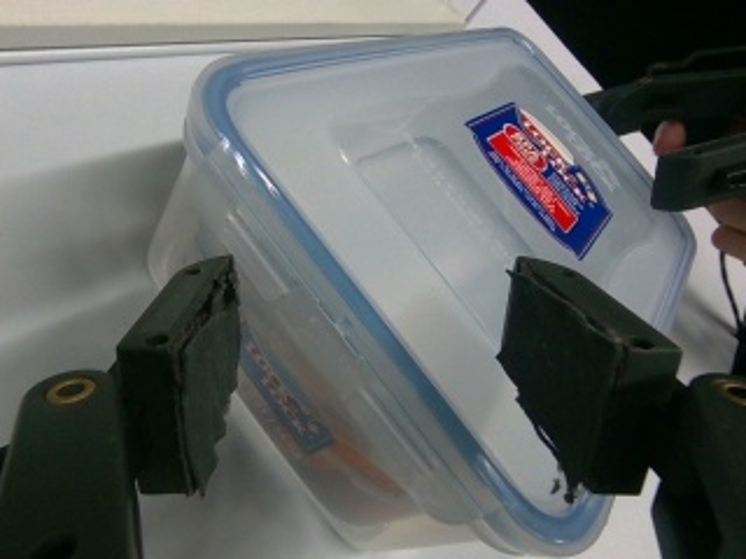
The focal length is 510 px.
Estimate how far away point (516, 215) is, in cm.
15.7
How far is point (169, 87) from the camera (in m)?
0.195
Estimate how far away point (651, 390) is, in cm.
7.1
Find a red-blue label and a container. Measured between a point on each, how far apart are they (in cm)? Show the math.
Red-blue label: at (546, 180), depth ≈ 17.5 cm
Container: at (369, 371), depth ≈ 10.2 cm
Difference in the image plane ≈ 8.6 cm
Depth difference = 17.5 - 10.2 = 7.3 cm
Total distance = √(difference in the image plane² + depth difference²) = √(8.6² + 7.3²) = 11.3 cm
